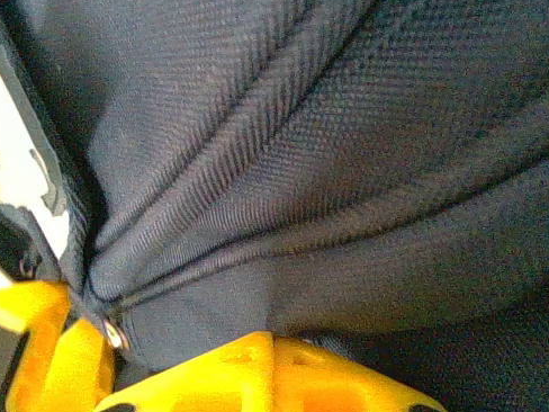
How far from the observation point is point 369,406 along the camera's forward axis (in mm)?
67

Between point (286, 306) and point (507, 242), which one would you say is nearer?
point (507, 242)

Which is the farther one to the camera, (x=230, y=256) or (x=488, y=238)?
(x=230, y=256)

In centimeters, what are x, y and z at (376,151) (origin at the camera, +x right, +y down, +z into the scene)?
(1.5, -0.8, 6.4)

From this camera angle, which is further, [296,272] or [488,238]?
[296,272]

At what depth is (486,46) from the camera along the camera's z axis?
0.05 m

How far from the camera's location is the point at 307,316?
0.09 m

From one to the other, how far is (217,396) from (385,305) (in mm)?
31

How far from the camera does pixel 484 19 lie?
51 mm

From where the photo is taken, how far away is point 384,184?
6.7cm

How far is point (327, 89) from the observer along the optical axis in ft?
0.21

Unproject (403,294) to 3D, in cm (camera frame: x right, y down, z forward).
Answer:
(2.1, 1.4, 7.2)

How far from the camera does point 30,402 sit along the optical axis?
15.4 centimetres

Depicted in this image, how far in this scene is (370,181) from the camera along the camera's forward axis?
0.07m

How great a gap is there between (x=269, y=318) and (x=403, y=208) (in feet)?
0.13

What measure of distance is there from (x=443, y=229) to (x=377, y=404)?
0.090ft

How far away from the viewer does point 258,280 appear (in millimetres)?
92

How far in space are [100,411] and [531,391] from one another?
0.06m

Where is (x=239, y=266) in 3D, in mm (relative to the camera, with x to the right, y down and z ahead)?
(-8, 13, 95)
